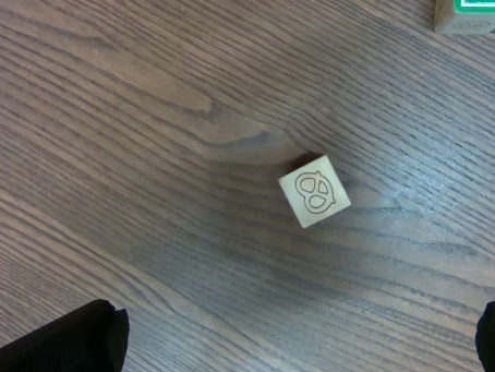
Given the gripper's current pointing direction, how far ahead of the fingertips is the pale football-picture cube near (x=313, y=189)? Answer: 10.2 cm.
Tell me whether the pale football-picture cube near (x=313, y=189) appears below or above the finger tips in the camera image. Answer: Above.
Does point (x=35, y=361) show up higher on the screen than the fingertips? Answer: No.
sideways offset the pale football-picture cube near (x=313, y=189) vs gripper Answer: Right 1.4 cm.
